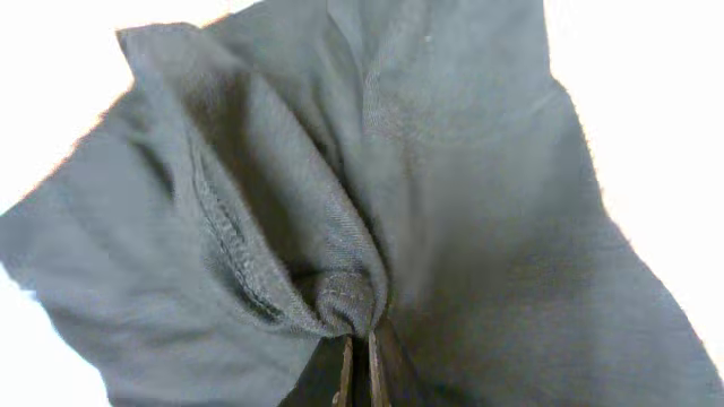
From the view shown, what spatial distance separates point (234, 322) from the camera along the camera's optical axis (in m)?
0.139

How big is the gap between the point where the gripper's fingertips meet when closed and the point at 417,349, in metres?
0.044

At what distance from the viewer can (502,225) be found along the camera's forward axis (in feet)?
0.461

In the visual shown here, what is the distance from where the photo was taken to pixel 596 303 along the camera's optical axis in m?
0.129

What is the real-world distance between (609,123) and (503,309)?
0.307 ft

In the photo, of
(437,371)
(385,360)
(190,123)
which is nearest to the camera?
(385,360)

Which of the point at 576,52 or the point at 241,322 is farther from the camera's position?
the point at 576,52

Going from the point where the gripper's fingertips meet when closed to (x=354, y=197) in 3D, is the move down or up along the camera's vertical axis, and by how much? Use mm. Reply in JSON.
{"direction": "up", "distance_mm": 37}

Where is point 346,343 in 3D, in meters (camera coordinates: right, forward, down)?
(-0.002, 0.076, 0.029)

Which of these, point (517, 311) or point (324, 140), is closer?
point (517, 311)

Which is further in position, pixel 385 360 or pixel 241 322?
pixel 241 322

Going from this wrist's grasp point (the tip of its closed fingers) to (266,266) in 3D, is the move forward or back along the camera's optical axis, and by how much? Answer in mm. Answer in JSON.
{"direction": "forward", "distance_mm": 40}

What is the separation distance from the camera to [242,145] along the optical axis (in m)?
0.153

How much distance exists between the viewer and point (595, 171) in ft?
0.472

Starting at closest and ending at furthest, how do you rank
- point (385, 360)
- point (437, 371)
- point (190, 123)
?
1. point (385, 360)
2. point (437, 371)
3. point (190, 123)

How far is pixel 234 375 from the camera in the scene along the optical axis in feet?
0.447

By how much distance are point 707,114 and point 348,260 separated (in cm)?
16.1

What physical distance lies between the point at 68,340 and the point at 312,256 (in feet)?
0.365

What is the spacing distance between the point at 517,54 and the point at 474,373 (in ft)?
0.419

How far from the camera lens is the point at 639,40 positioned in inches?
6.38

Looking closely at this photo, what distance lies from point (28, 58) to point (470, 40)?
230mm

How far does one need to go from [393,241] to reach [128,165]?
0.124 meters

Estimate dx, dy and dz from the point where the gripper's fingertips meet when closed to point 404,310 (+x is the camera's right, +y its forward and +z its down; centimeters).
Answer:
(1.7, 3.7, 0.4)

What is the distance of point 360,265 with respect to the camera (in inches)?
5.31

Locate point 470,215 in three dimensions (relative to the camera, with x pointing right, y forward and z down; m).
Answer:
(0.043, 0.142, 0.005)

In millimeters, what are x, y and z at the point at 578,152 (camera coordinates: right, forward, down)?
(88, 145, -20)

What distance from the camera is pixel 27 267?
0.527 feet
